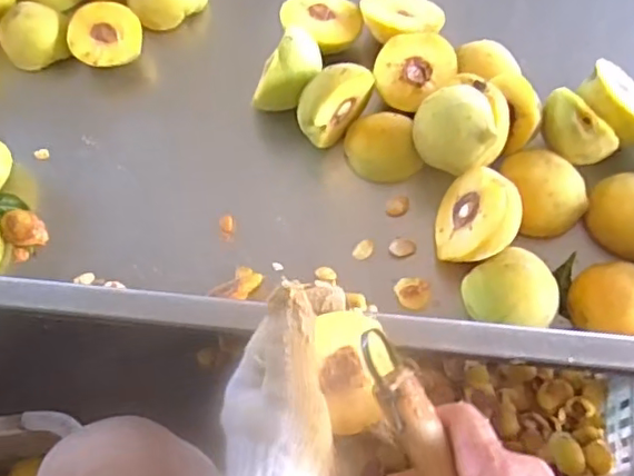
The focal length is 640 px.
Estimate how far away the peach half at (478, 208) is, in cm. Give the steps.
Edge pixels: (478, 167), (478, 261)
Actual size ≈ 6.6 cm
Size in the image = 261 - 167 = 94 px
Depth = focal length · actual size / size in the image = 640 · 6.6 / 94 = 44.9 cm
